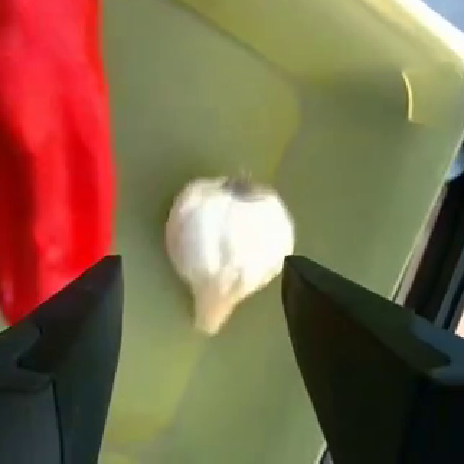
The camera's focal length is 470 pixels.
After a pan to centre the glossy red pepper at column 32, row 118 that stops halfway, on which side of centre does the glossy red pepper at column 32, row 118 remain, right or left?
left
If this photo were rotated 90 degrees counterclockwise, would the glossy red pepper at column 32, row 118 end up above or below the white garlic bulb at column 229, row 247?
below
